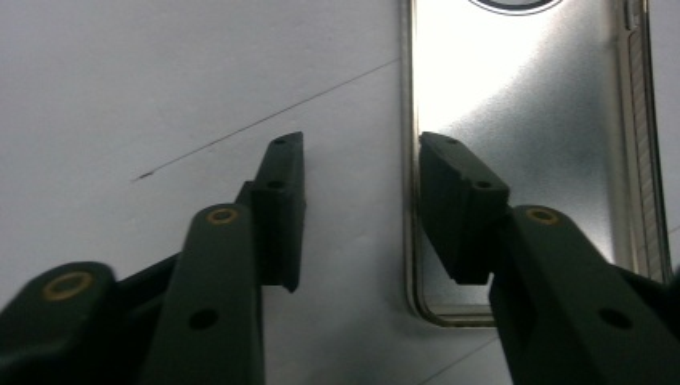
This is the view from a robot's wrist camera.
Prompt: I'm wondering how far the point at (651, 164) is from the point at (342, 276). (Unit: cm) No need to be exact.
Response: About 11 cm.

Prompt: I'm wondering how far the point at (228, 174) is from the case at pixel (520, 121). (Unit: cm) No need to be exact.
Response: About 10 cm.

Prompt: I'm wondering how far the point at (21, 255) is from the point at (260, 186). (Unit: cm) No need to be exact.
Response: About 8 cm.

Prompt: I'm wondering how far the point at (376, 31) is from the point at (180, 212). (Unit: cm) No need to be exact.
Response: About 9 cm.

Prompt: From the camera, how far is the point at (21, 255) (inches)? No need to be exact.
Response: About 4 in.

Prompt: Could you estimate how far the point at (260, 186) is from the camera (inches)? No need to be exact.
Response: About 3 in.

